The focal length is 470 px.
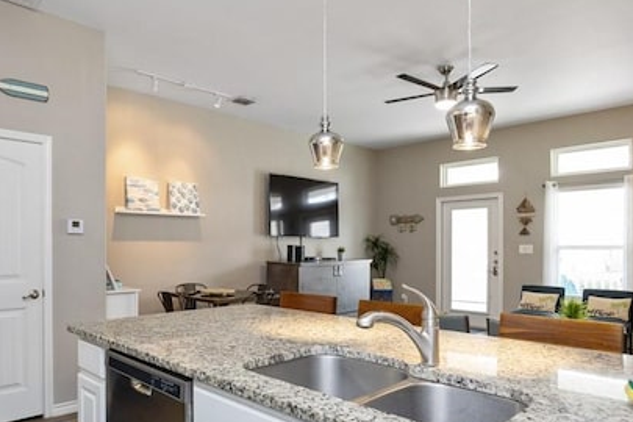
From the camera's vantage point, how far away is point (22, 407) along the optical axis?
294cm

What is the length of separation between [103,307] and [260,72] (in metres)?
2.68

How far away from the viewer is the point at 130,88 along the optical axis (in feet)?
16.0

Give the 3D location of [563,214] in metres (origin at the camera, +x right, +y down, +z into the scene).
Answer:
(3.21, 0.08, 6.79)

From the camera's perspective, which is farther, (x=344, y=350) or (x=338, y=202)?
(x=338, y=202)

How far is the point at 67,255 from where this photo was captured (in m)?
3.27

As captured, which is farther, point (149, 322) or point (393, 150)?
point (393, 150)

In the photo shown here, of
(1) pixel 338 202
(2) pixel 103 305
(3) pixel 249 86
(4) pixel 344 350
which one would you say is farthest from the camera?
(1) pixel 338 202

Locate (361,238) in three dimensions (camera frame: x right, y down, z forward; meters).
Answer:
(0.73, 0.49, 8.22)

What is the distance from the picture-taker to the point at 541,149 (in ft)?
22.8

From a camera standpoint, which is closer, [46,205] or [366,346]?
[366,346]

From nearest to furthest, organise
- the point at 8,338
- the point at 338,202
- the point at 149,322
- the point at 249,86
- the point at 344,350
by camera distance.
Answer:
the point at 344,350 → the point at 149,322 → the point at 8,338 → the point at 249,86 → the point at 338,202

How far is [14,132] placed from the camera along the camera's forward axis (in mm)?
3036

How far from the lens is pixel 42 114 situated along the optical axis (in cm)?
321

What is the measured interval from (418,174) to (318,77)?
3.66m

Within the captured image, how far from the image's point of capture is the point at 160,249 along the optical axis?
201 inches

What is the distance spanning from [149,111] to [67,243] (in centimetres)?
228

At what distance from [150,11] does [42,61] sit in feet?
2.85

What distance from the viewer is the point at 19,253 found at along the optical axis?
2997 millimetres

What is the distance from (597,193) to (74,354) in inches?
253

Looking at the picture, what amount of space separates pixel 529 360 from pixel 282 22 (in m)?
2.95

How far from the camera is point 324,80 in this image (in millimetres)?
4827

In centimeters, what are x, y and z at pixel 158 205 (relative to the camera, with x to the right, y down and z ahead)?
(-178, -6, 507)
